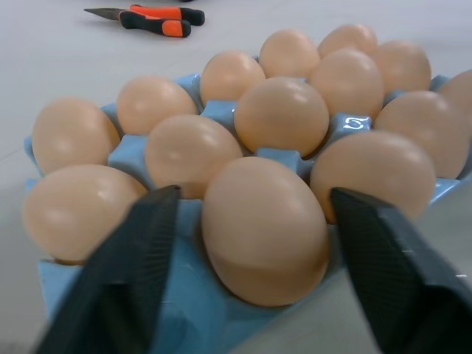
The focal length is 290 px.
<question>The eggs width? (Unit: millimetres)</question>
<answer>Around 38 mm.</answer>
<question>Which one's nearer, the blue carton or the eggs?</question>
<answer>The eggs.</answer>
